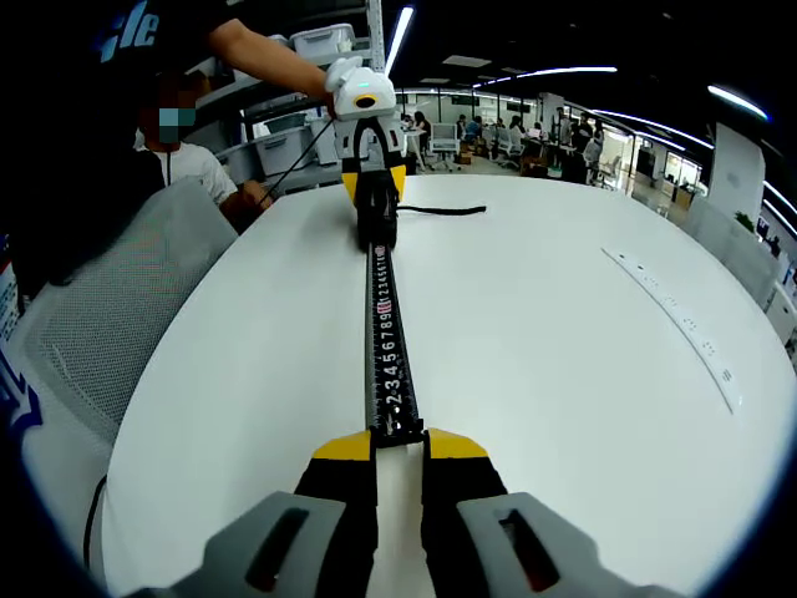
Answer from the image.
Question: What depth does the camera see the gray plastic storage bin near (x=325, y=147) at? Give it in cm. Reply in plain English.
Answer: The gray plastic storage bin near (x=325, y=147) has a depth from the camera of 107.6 cm.

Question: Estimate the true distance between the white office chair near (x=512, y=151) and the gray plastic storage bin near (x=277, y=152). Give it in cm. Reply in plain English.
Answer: Measured point to point, the white office chair near (x=512, y=151) and the gray plastic storage bin near (x=277, y=152) are 458.3 cm apart.

